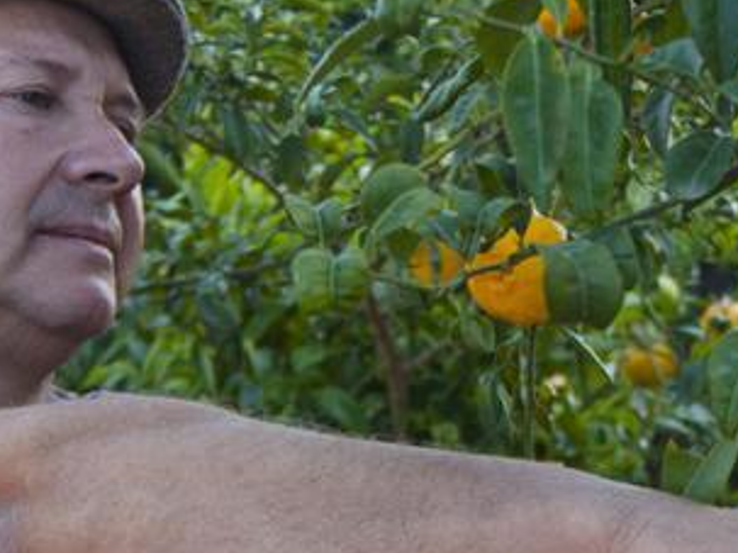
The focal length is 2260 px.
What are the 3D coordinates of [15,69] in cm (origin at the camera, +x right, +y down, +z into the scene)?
(-26, -16, 174)

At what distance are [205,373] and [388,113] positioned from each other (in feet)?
1.23

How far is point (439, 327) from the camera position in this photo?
2.55m

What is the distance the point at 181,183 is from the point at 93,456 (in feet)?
5.73

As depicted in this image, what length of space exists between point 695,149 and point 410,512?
0.26 meters

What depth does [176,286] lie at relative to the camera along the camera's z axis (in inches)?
99.0

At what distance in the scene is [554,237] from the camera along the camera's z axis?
136cm

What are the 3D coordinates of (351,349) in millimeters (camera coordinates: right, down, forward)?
(-20, 91, 2814)

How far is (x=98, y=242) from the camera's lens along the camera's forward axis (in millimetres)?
1744

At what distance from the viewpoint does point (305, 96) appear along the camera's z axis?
5.24 feet

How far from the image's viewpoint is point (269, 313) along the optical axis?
2.63 m

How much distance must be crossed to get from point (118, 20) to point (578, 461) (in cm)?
96

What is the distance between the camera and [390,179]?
4.38ft

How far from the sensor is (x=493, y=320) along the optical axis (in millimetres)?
1575

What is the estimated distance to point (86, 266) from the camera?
67.9 inches

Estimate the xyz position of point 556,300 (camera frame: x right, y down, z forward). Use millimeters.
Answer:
(97, 13, 1163)

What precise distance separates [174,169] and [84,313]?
1.33 metres
